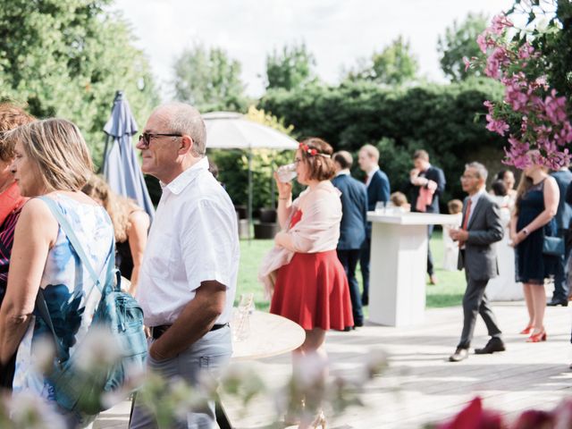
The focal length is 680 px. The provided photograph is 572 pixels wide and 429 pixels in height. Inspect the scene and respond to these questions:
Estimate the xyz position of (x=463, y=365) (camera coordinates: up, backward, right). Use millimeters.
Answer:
(-1329, -5984, 1556)

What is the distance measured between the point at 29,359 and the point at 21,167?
64 cm

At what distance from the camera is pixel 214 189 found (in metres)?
2.45

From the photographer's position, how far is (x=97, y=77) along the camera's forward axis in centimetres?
1230

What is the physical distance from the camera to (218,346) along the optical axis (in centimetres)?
252

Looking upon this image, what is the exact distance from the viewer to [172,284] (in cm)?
243

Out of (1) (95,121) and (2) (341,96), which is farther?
(2) (341,96)

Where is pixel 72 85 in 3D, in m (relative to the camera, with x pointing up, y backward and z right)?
(2.17, -11.46, -3.58)

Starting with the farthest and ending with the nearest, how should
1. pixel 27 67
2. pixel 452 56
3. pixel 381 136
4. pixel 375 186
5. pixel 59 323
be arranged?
pixel 452 56 > pixel 381 136 > pixel 27 67 > pixel 375 186 > pixel 59 323

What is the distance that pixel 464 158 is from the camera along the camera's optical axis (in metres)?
22.2

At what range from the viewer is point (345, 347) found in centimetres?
662

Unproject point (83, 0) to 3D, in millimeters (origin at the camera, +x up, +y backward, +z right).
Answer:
(3692, -11766, -3491)

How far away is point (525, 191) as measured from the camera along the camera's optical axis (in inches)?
287

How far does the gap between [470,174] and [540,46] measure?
397 cm

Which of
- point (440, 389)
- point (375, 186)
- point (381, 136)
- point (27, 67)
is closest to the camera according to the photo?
point (440, 389)

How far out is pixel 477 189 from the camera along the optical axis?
611cm

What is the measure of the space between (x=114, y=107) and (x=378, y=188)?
3.75 metres

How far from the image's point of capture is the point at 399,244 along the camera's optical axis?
299 inches

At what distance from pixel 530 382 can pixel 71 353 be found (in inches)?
169

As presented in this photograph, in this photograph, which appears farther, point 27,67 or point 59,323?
point 27,67

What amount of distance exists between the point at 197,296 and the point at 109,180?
3.90 m

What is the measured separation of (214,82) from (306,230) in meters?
58.7

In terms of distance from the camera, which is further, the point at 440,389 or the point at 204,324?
the point at 440,389
